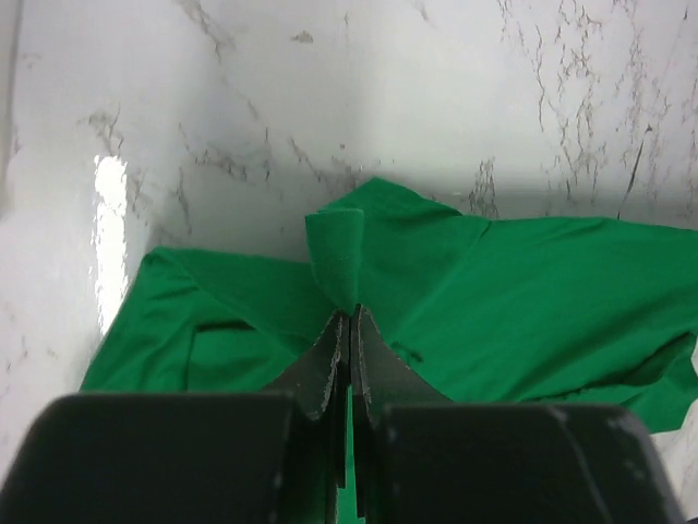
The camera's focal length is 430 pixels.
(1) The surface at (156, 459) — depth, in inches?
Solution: 1.2
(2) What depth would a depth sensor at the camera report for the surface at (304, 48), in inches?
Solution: 9.2
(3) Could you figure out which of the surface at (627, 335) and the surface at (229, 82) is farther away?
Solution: surface at (627, 335)
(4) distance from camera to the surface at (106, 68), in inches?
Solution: 8.0
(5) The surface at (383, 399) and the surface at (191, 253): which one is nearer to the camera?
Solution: surface at (383, 399)
